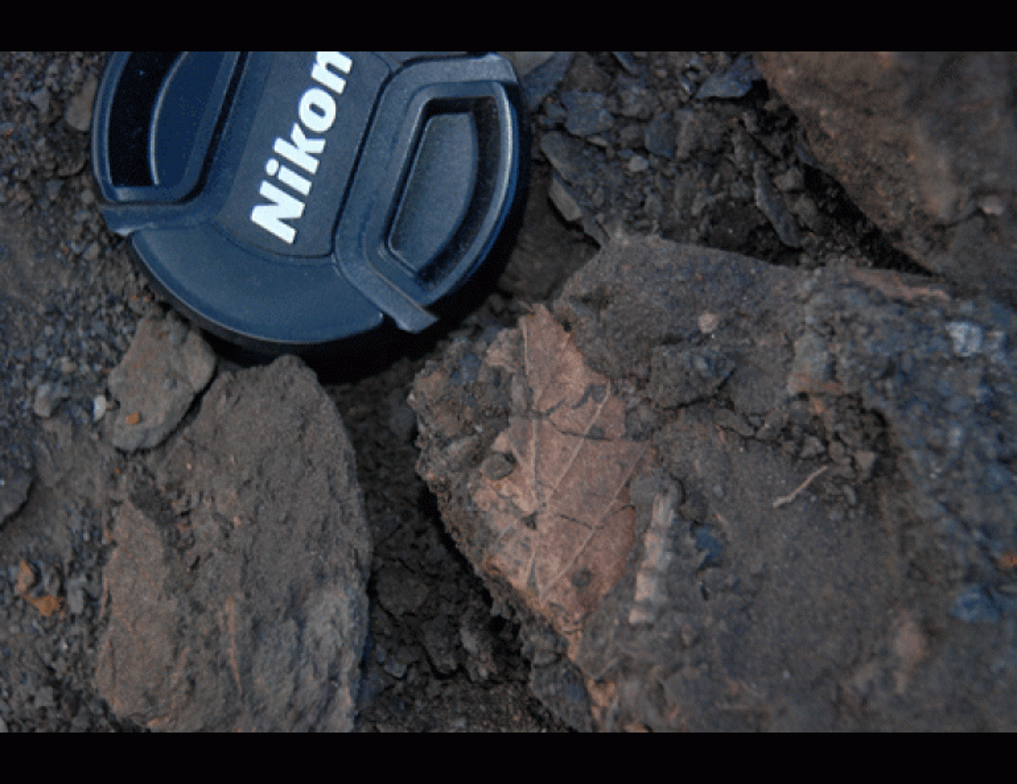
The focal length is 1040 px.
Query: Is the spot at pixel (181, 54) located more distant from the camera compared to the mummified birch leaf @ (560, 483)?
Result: Yes
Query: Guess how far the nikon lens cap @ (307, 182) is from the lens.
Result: 0.144 meters
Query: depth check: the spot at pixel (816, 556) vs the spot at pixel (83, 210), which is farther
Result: The spot at pixel (83, 210)
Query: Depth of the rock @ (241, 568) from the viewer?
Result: 0.128 meters
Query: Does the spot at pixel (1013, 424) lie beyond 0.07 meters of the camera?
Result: Yes
